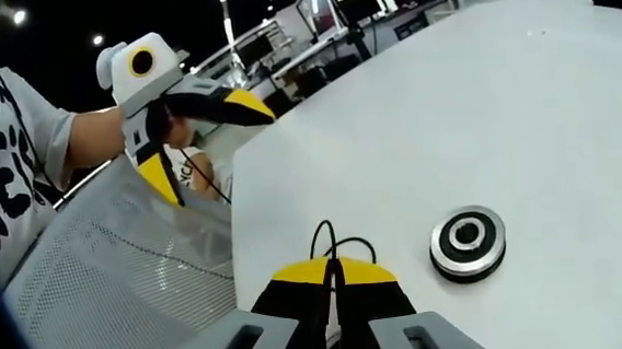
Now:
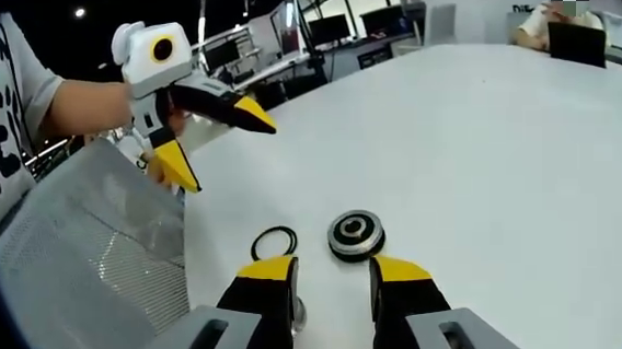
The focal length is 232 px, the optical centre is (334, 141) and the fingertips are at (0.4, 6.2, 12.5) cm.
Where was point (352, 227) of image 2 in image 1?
[465, 233]
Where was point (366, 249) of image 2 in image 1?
[485, 265]
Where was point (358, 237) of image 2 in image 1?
[476, 250]
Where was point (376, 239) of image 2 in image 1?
[498, 251]
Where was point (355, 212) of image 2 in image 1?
[466, 210]
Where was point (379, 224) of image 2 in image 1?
[501, 227]
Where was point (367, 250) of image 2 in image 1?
[486, 266]
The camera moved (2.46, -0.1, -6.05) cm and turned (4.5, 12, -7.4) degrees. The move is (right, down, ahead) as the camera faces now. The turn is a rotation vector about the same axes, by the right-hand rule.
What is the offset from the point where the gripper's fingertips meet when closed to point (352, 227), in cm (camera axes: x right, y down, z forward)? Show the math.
Match in image 1: (465, 233)
Lens distortion: too large to triangulate
Estimated depth ≈ 16.6 cm
Right of the camera ≈ 1.3 cm
Down from the camera ≈ 6.4 cm
From the fingertips = (right, down, depth) − fingertips = (1.3, 6.4, 16.6) − (0.4, 6.2, 12.5) = (0.9, 0.2, 4.1) cm
Would closing now pinch that exact spot? no
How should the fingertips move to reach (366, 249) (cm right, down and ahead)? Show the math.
Match in image 1: (485, 265)
Lens distortion: too large to triangulate
Estimated depth ≈ 14.9 cm
Right of the camera ≈ 2.2 cm
Down from the camera ≈ 7.6 cm
From the fingertips = (right, down, depth) − fingertips = (2.2, 7.6, 14.9) − (0.4, 6.2, 12.5) = (1.8, 1.4, 2.4) cm
Would closing now pinch that exact spot? no
